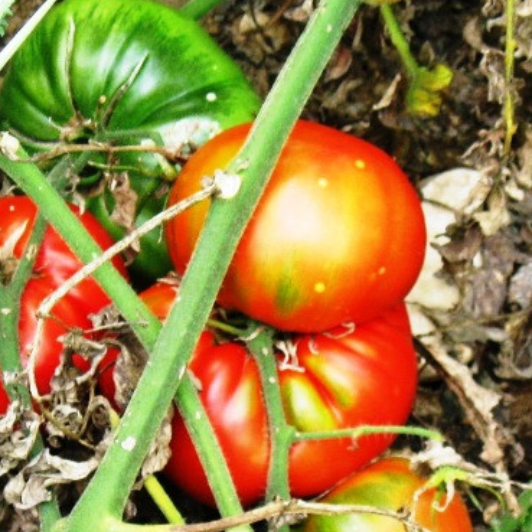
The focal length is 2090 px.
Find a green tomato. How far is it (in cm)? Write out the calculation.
Position in the image: (124, 100)
Edge pixels: (58, 5), (167, 270)
Size in the image = sqrt((167 - 58)**2 + (270 - 5)**2) = 287 px
Actual size ~ 8.8 cm
Distance = focal length * actual size / size in the image = 2090 * 8.8 / 287 = 64.1 cm
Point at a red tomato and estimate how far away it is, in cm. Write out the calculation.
Position in the image: (310, 401)
Edge pixels: (108, 392), (417, 372)
Size in the image = sqrt((417 - 108)**2 + (392 - 372)**2) = 310 px
Actual size ~ 9.1 cm
Distance = focal length * actual size / size in the image = 2090 * 9.1 / 310 = 61.4 cm
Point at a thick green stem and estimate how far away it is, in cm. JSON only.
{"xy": [121, 463], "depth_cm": 56.9}
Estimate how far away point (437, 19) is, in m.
0.689
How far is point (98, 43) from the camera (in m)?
0.641
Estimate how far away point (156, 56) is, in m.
0.640
